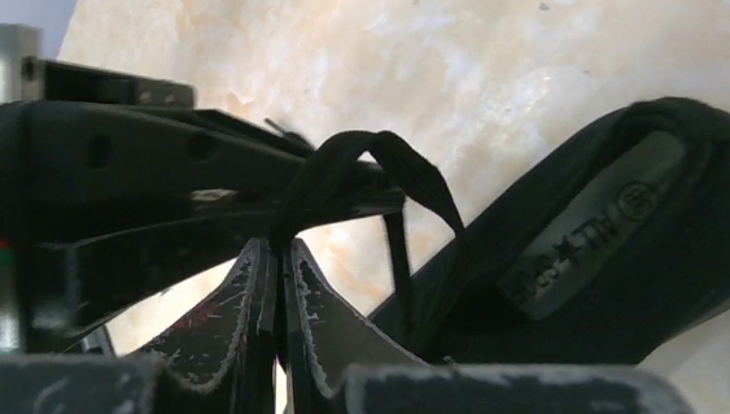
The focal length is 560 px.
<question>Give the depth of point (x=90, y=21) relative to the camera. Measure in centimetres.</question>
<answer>about 52.4 cm</answer>
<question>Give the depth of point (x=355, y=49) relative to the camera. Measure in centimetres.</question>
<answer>about 29.3 cm</answer>
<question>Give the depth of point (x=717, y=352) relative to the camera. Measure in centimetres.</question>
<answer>about 19.2 cm</answer>
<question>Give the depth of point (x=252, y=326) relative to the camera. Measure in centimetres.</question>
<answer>about 9.0 cm</answer>
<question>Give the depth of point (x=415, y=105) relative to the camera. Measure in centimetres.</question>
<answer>about 26.8 cm</answer>
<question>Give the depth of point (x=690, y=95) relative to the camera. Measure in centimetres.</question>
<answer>about 19.7 cm</answer>
